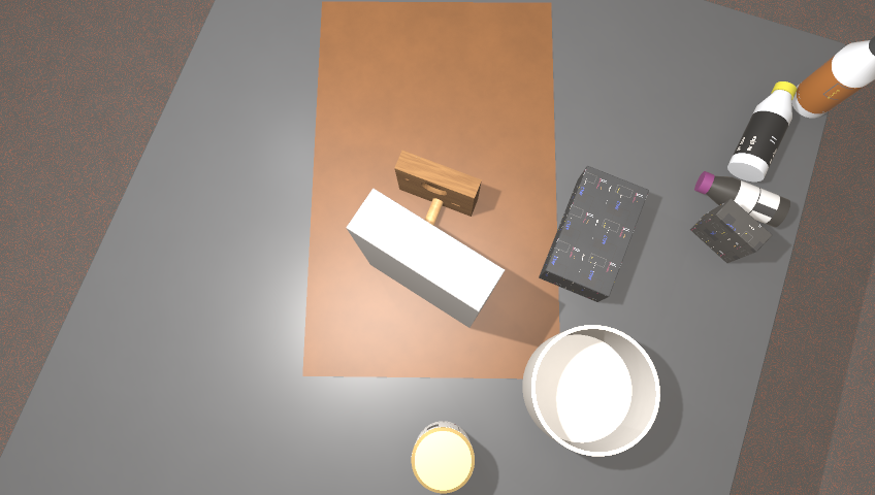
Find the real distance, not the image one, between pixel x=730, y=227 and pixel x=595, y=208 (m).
0.168 m
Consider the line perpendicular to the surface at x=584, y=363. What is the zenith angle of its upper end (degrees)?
0°
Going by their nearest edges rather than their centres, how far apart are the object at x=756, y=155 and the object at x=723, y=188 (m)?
0.012 m
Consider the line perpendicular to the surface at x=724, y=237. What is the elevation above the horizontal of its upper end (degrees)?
0°
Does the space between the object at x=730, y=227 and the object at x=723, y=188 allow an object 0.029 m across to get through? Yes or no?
no
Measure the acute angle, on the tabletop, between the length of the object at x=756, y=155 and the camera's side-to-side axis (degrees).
61°
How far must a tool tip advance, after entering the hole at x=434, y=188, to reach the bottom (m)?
0.006 m
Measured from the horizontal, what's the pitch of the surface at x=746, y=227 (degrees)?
0°
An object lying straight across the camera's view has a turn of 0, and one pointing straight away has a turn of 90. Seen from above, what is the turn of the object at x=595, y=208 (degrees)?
67°
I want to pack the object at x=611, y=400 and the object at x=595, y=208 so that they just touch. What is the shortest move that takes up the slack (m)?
0.043 m
